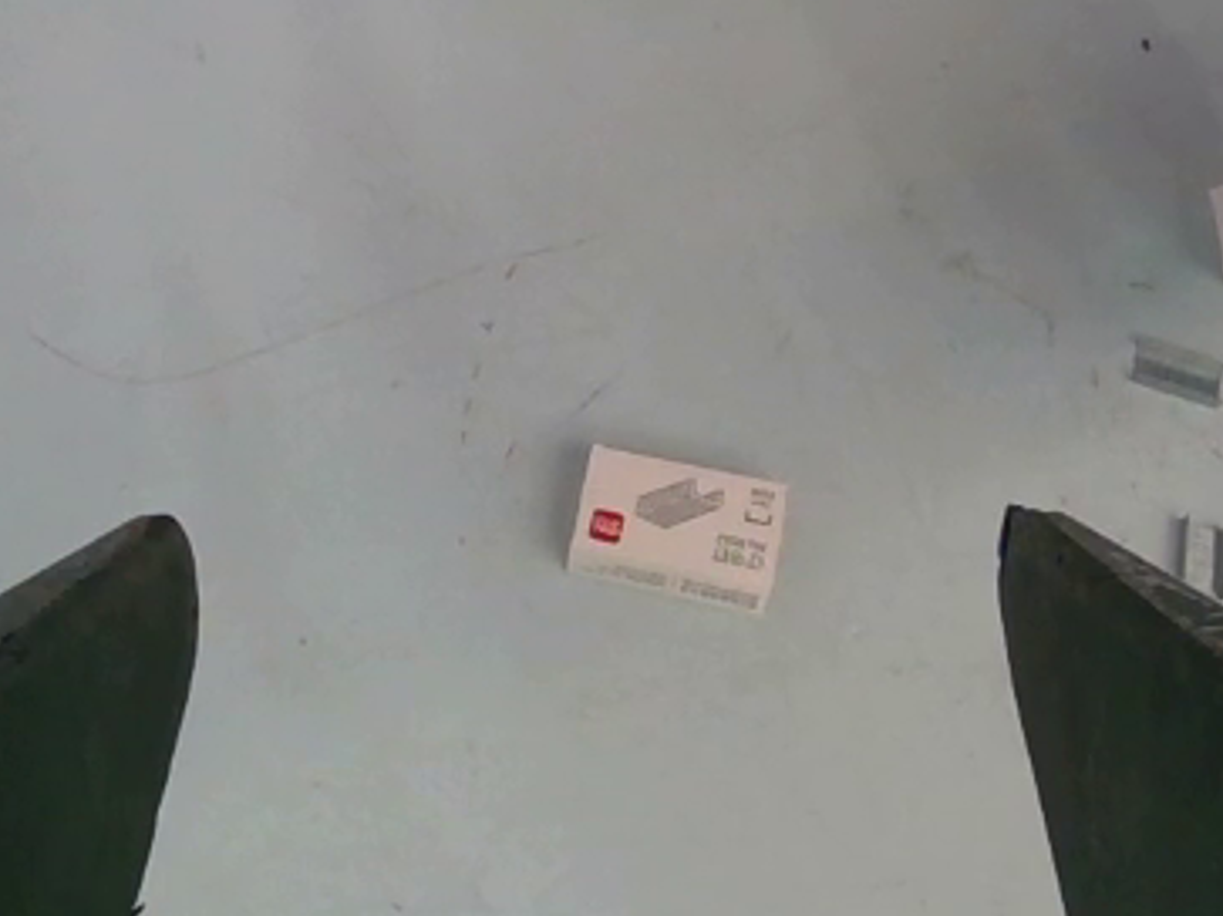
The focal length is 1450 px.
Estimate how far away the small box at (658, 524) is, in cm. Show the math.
Real size ≈ 5.4 cm
Edge pixels: (581, 508), (782, 551)
Size in the image = √((782 − 581)² + (551 − 508)²) = 206 px
Distance = focal length × real size / size in the image = 1450 × 5.4 / 206 = 38.0 cm
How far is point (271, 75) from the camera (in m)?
0.459
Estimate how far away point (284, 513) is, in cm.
39.6
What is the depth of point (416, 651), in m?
0.382
